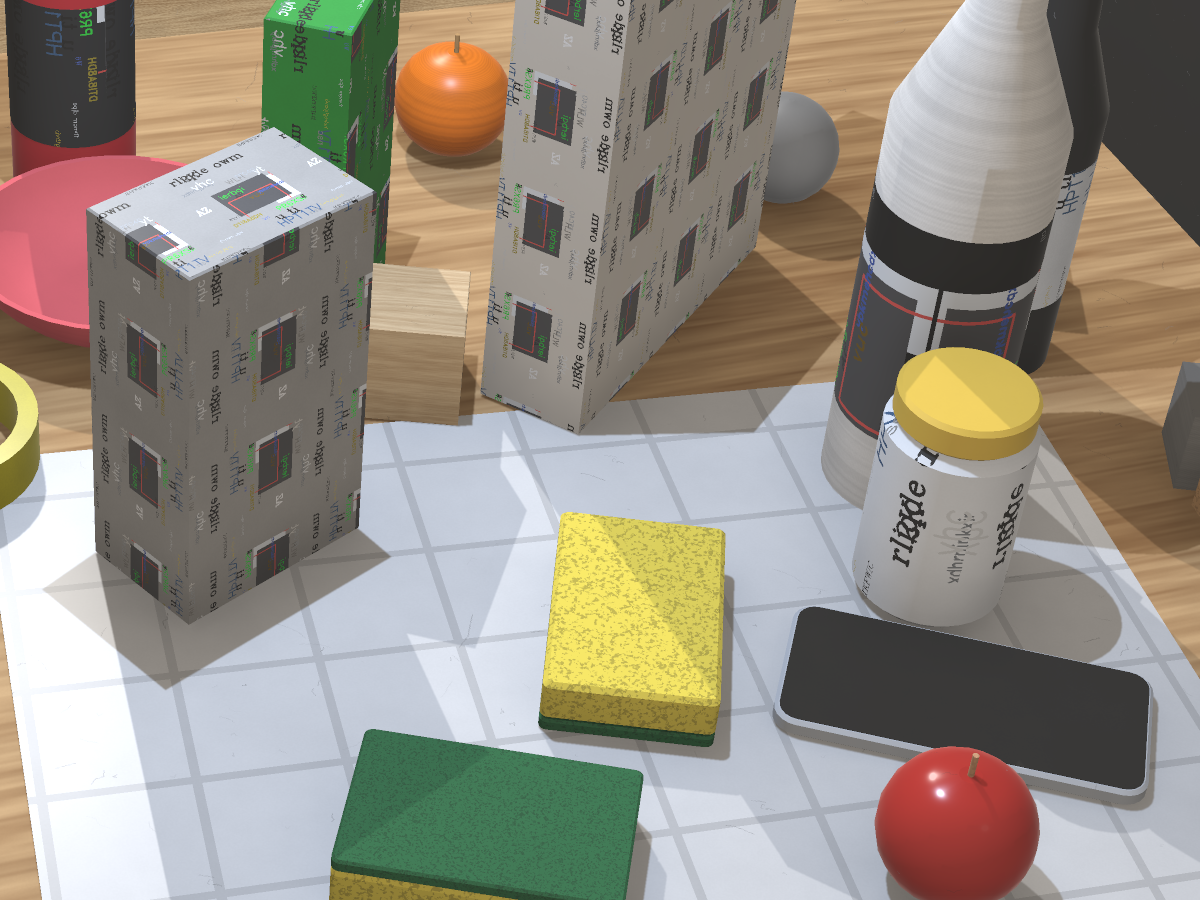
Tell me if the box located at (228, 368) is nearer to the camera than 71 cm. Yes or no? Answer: No
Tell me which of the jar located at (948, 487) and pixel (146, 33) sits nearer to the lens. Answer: jar located at (948, 487)
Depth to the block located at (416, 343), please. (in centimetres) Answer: 115.2
